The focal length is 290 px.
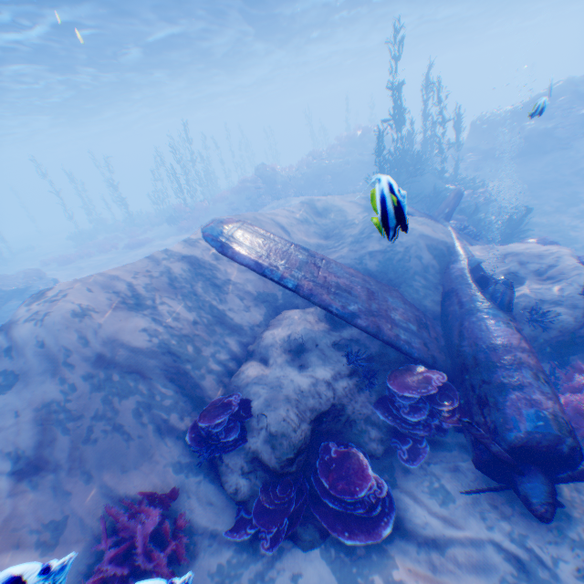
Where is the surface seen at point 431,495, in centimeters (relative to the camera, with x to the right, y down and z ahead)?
(239, 349, 502)

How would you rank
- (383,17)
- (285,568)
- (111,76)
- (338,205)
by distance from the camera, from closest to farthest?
(285,568) < (338,205) < (111,76) < (383,17)

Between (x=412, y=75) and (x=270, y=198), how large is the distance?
8422cm

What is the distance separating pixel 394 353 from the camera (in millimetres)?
6406

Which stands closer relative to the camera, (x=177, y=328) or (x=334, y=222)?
(x=177, y=328)

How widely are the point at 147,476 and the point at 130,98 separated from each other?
40476 millimetres

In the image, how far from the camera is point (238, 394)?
5668mm

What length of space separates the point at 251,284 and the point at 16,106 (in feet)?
111

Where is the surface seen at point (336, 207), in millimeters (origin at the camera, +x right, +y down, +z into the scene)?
(1971, -3760, 13008)

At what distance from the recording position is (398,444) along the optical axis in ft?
18.7

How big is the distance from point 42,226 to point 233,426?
243ft

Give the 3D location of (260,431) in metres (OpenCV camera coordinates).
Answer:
(-0.56, 2.47, 5.18)

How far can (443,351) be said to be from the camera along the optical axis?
672cm

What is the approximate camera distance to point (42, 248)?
34.0 meters

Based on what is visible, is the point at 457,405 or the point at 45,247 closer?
the point at 457,405

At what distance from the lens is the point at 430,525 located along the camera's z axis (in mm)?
4660

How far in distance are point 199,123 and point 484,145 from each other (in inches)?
2767

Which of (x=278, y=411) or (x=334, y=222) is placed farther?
(x=334, y=222)

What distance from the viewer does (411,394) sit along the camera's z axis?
5371 millimetres

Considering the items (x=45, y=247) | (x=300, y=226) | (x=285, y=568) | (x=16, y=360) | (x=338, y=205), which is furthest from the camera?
(x=45, y=247)

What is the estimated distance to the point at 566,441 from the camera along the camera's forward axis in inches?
167

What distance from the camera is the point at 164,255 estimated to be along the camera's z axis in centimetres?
795

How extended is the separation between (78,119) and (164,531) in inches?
1920
